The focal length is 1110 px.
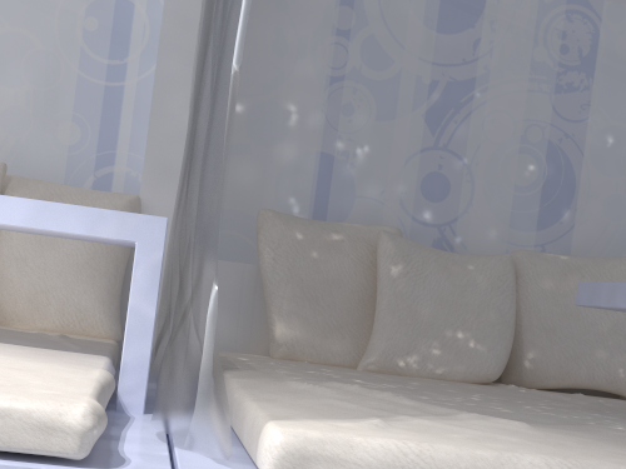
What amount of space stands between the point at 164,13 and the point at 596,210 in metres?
1.73

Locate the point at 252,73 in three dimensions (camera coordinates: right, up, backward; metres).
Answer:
(-0.22, 0.57, -3.99)

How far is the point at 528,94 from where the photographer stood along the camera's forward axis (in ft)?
13.6

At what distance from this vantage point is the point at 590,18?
4.19 m

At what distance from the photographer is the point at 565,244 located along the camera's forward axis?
13.6ft

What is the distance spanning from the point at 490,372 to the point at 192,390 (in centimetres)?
178

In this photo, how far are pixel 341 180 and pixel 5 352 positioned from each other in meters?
1.78

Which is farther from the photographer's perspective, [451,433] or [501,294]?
[501,294]

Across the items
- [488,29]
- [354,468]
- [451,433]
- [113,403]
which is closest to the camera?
[354,468]

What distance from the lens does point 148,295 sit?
250cm

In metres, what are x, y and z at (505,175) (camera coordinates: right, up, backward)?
(0.70, 0.21, -4.12)

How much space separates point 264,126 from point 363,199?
44 cm

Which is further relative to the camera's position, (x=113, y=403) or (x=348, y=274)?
(x=348, y=274)

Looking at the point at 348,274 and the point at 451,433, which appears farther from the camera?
the point at 348,274

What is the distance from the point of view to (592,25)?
4.19 m

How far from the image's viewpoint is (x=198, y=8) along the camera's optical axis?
12.4ft

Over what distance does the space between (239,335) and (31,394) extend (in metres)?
2.01

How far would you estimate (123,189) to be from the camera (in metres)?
3.90

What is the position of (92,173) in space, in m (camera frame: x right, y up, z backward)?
(-0.77, 0.21, -3.89)

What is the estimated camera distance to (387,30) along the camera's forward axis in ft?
13.4

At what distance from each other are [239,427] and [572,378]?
74.3 inches

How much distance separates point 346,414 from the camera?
2.05m

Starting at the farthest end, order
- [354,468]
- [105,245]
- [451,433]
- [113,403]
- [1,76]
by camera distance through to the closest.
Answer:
[1,76], [105,245], [113,403], [451,433], [354,468]
